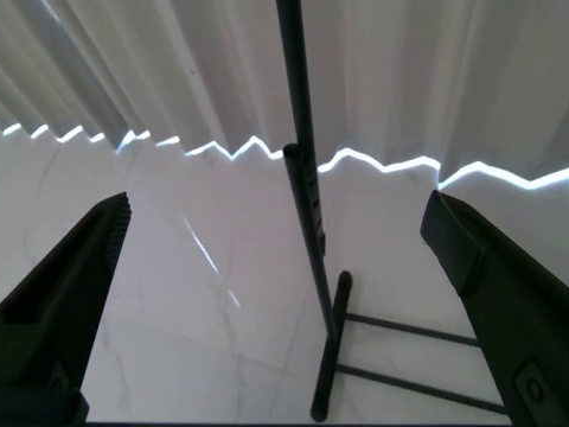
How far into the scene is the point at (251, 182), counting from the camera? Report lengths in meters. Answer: 1.4
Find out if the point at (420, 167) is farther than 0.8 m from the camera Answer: yes
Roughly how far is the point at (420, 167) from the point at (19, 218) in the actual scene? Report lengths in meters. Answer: 1.5
